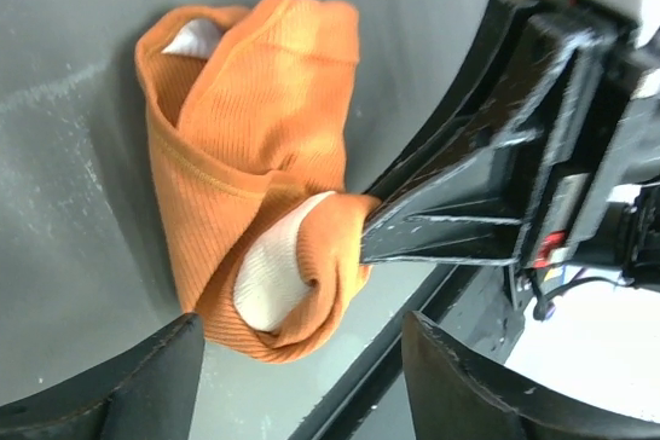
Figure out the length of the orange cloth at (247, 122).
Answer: 13.0 centimeters
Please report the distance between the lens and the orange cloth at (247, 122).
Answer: 16.8 centimeters
